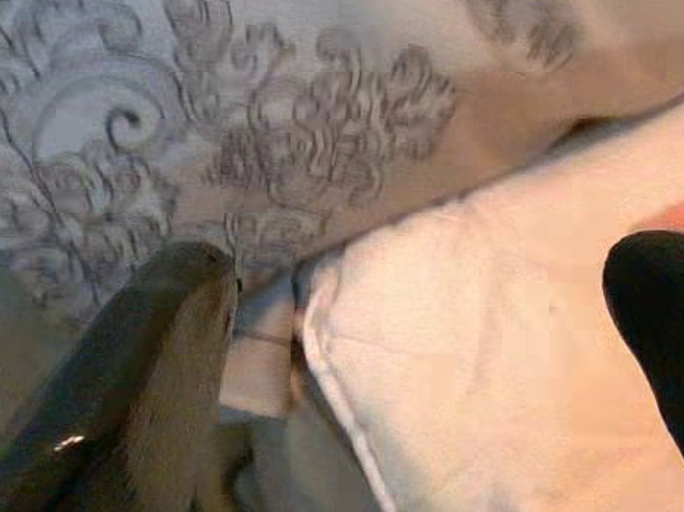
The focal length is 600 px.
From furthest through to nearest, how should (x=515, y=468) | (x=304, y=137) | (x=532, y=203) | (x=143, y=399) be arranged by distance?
(x=532, y=203)
(x=304, y=137)
(x=515, y=468)
(x=143, y=399)

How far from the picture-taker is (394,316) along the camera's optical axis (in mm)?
358

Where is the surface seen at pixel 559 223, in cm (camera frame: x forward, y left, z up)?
(41.6, -15.7, 2.3)

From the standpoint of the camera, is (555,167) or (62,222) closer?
(62,222)

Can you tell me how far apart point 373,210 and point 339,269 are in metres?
0.044

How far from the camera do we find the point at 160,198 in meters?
0.326

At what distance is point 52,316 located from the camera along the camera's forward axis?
333mm

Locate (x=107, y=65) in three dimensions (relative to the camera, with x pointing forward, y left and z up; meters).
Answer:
(0.297, 0.115, 0.095)

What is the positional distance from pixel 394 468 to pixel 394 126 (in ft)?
0.657

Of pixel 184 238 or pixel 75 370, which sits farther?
pixel 184 238

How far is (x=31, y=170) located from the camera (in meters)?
0.299

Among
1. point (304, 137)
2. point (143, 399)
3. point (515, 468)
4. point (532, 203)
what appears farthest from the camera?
point (532, 203)

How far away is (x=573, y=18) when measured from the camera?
0.427 m

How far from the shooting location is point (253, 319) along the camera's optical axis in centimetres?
38.4

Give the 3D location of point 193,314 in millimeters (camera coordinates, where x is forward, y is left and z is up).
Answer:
(83, 20, -8)

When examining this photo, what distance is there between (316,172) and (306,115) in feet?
0.116

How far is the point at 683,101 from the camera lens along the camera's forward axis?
0.565 metres

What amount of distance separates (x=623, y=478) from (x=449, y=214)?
0.673ft

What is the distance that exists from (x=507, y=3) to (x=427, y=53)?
0.077m

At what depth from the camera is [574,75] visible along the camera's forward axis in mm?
448

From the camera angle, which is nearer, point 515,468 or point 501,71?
point 515,468

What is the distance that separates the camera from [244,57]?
1.045 ft

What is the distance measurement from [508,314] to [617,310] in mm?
259
